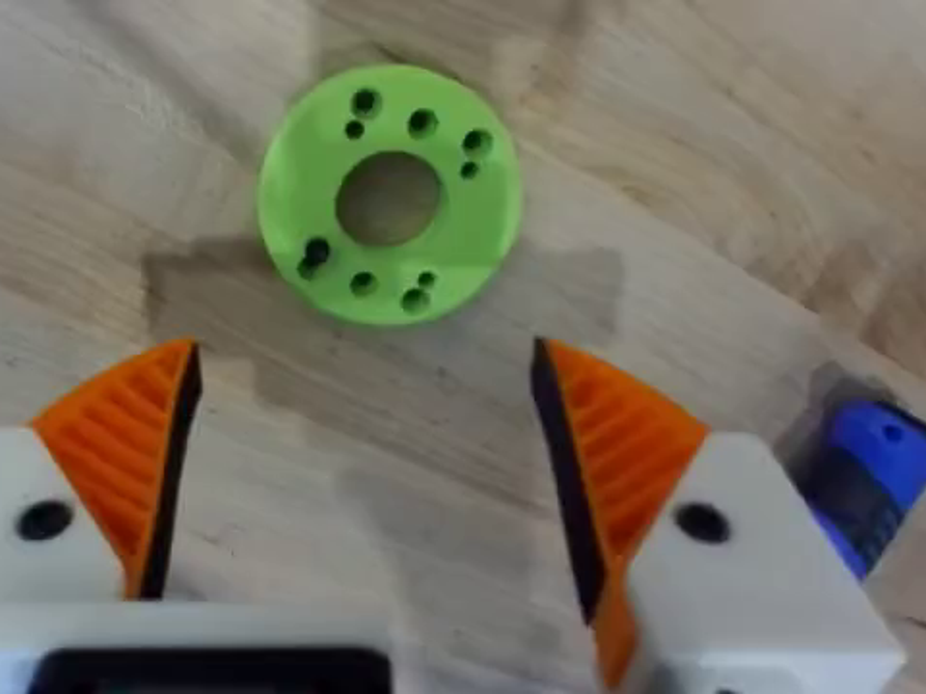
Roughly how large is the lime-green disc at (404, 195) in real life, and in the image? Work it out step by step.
Actual size ≈ 8.7 cm
Endpoints: (259, 195), (521, 195)
Apparent size = 521 - 259 = 262 px
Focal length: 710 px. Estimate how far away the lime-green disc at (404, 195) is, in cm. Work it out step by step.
Depth = focal length · actual size / apparent size = 710 · 8.7 / 262 = 23.6 cm
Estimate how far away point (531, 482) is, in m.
0.31
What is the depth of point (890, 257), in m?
0.28
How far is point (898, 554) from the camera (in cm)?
35.2
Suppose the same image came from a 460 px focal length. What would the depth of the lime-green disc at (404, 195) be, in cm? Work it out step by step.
Depth = focal length · actual size / apparent size = 460 · 8.7 / 262 = 15.3 cm
